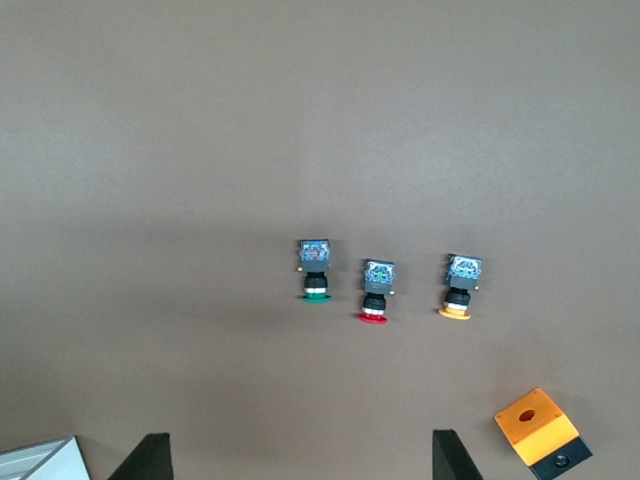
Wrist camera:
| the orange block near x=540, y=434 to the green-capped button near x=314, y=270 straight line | 0.328 m. |
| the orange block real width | 0.073 m. |
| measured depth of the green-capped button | 0.541 m. |
